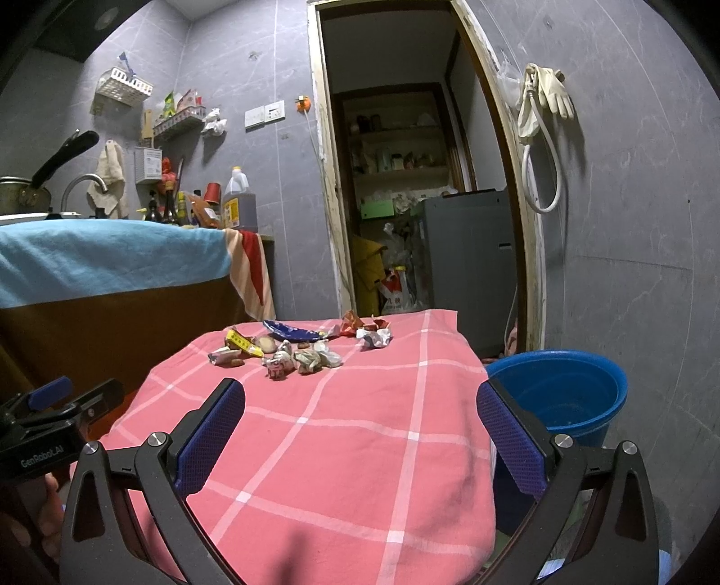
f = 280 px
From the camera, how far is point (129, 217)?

Around 765 millimeters

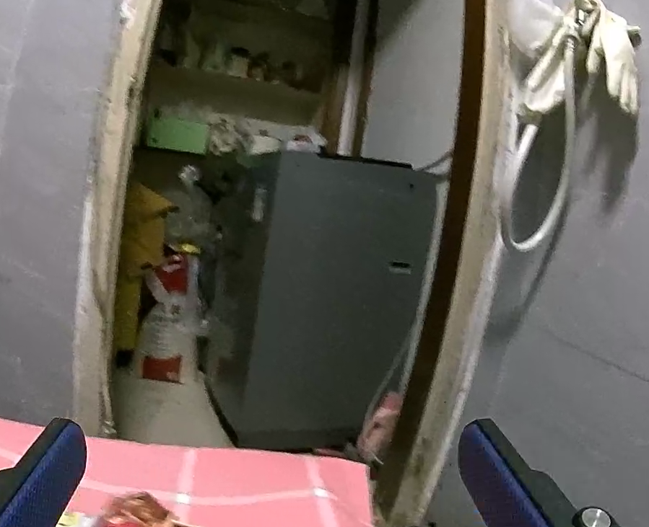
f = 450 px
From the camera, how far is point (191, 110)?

Around 1811 millimeters

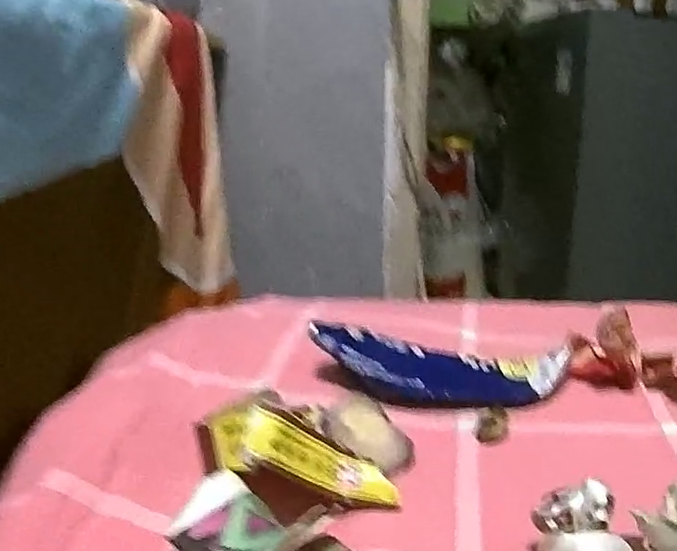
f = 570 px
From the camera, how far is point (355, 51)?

Around 693 millimeters

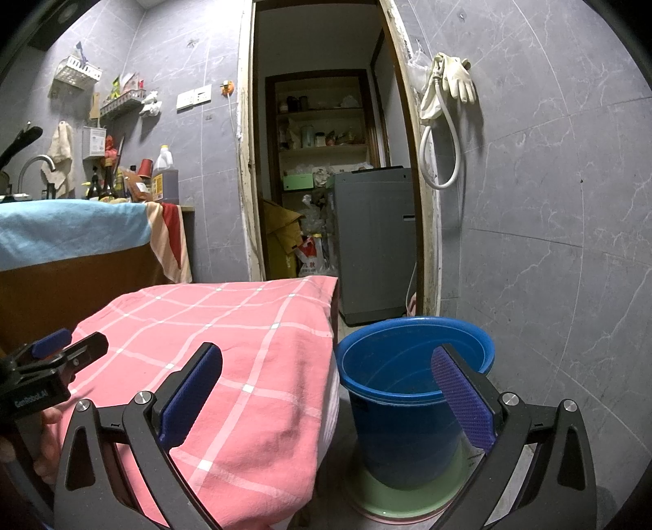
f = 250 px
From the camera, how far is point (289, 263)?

Around 1892 millimeters

